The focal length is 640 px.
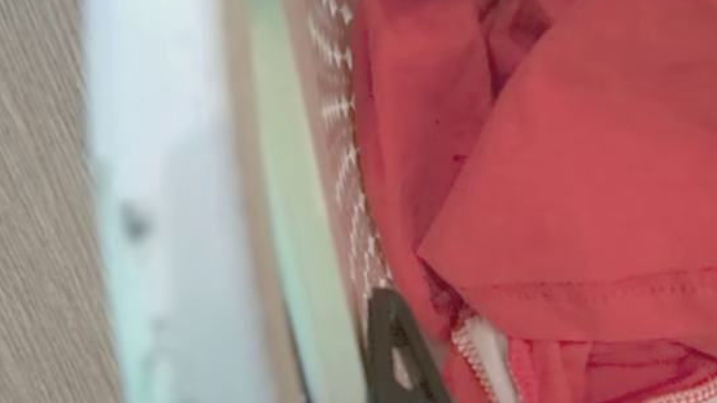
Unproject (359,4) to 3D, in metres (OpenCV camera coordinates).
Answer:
(0.000, -0.046, 0.148)

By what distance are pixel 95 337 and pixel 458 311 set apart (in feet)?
0.675

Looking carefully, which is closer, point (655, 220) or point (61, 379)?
point (655, 220)

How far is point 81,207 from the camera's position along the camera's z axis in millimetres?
282

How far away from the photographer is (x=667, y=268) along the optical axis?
0.139 meters

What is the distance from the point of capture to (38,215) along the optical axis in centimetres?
28.1

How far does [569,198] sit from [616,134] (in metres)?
0.016

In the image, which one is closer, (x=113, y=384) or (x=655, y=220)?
(x=655, y=220)

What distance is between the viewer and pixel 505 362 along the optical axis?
16.1cm

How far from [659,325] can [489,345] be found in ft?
0.133

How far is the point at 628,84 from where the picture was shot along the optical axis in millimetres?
120

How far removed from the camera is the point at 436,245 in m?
0.146

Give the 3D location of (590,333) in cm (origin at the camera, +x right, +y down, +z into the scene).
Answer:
(5.4, 3.1, 14.6)

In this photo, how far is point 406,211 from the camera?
0.152 m

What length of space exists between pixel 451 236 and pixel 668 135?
1.93 inches

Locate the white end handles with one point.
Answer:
(148, 169)

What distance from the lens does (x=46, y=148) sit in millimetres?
273
